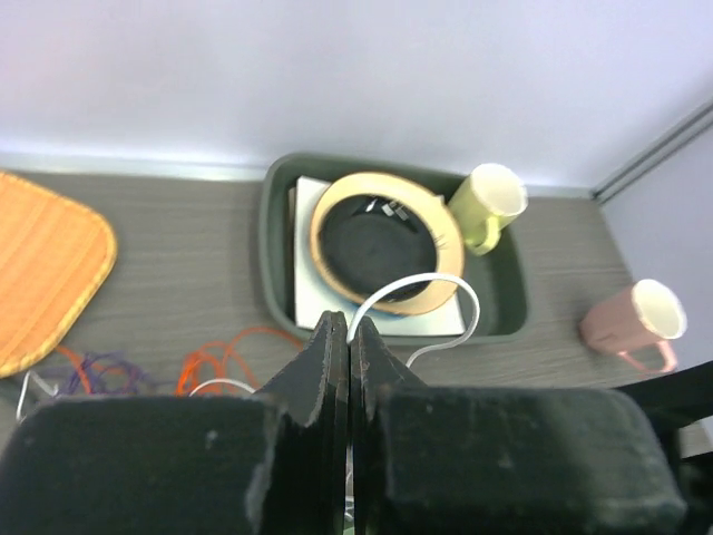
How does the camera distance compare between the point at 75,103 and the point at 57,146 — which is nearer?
the point at 75,103

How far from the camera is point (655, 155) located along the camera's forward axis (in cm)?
74.9

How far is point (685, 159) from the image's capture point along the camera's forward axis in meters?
0.717

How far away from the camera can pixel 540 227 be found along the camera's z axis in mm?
737

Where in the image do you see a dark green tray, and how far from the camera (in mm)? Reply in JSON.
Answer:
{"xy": [267, 240], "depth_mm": 497}

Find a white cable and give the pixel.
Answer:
(421, 276)

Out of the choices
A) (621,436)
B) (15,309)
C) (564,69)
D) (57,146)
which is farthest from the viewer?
(564,69)

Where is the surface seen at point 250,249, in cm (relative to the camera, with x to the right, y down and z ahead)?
(-13.4, -2.6, 54.7)

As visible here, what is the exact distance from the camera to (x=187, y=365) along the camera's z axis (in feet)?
1.516

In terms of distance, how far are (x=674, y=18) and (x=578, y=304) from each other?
0.393 m

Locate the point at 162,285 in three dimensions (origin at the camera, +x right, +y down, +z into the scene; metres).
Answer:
(-0.220, 0.018, 0.490)

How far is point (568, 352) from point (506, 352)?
110mm

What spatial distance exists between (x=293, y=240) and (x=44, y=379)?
0.955 ft

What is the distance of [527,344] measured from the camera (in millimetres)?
617

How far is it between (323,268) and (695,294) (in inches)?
24.63

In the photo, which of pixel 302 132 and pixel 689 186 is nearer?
pixel 302 132

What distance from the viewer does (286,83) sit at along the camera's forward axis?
500 mm

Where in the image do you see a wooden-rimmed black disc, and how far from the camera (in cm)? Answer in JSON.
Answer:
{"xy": [384, 240], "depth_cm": 54.8}

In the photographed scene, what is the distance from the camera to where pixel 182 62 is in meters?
0.454

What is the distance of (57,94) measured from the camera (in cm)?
45.9
